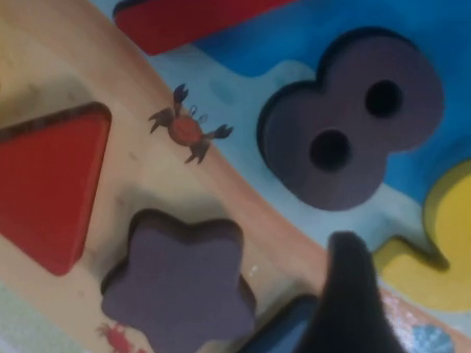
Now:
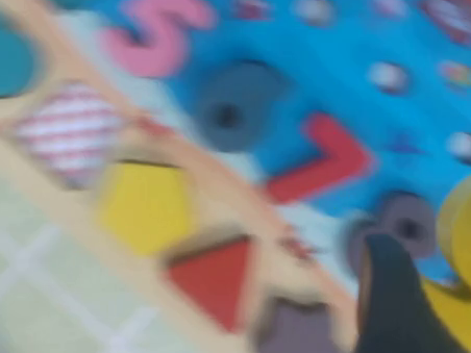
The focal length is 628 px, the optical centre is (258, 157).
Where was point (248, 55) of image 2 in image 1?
out of view
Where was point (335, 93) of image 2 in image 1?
out of view
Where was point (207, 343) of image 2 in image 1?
[33, 283]
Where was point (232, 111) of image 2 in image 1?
out of view
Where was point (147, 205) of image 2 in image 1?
out of view
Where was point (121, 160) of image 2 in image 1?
out of view
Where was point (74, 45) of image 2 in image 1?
out of view
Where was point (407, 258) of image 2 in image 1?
on the gripper
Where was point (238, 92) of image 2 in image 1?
out of view
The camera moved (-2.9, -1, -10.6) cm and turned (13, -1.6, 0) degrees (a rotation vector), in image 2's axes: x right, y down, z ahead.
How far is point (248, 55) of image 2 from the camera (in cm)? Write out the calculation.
Same point in image 1: out of view, so can't triangulate
Depth by eye ≈ 23.3 cm
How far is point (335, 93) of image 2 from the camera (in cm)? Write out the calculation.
Same point in image 1: out of view, so can't triangulate
Depth by eye ≈ 23.4 cm
